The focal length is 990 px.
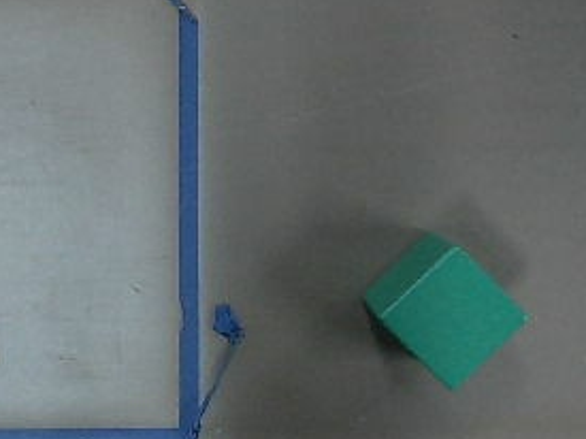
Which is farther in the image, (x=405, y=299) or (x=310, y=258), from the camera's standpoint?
(x=310, y=258)

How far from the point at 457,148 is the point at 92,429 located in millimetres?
233

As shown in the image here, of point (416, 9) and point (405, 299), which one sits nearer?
point (405, 299)

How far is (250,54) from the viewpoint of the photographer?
19.13 inches

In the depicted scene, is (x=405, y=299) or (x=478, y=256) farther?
(x=478, y=256)

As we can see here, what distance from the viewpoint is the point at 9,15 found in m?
0.470

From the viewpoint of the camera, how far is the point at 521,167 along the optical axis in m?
0.509

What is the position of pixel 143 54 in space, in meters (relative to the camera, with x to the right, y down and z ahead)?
(-0.073, -0.081, 0.480)

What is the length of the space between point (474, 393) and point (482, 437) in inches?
0.95

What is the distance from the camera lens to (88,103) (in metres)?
0.480

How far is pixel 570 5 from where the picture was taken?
1.641 ft

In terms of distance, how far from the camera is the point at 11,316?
491 mm

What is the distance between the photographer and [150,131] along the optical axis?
486mm

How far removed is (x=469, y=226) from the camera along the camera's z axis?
510 mm

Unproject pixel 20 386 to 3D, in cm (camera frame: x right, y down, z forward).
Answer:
(-13.9, 8.6, 49.6)

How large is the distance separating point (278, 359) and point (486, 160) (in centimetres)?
14.4

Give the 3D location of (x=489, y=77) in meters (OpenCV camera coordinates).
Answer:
(0.095, -0.070, 0.501)

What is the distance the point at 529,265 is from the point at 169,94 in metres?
0.200

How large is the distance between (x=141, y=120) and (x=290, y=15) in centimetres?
8.9

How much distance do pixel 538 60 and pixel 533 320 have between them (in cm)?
13.0

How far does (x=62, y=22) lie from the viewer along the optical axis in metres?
0.474
